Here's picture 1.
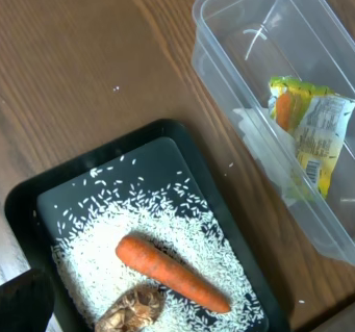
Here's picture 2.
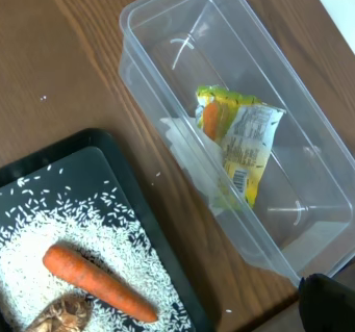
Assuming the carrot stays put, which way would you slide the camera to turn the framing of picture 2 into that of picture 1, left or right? left
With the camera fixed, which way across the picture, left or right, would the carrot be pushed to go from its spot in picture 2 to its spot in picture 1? right
